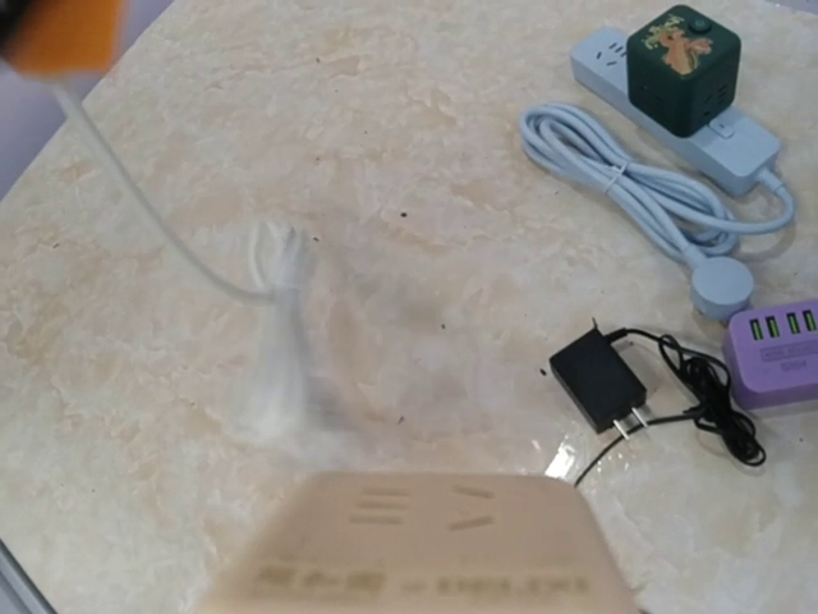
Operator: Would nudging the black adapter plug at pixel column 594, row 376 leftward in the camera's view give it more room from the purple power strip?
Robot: yes
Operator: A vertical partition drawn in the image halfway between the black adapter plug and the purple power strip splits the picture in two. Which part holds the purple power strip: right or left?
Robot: right
